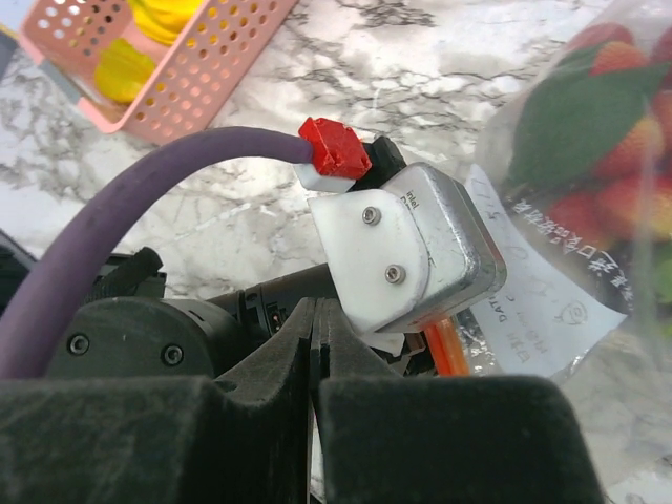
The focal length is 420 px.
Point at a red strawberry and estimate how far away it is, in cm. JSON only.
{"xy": [626, 210], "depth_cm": 20.7}
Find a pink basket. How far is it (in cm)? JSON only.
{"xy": [64, 34], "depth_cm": 43.7}
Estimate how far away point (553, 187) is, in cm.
22.6
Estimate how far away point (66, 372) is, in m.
0.115
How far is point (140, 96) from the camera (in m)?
0.331
